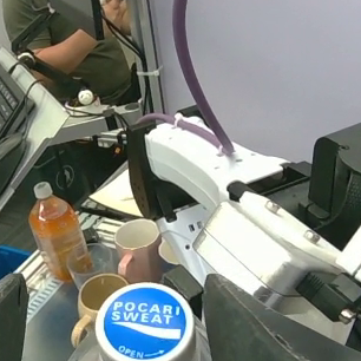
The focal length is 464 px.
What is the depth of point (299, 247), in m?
0.162
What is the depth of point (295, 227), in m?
0.174
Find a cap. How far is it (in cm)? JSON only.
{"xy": [118, 313], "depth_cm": 13.6}
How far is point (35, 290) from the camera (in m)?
0.929
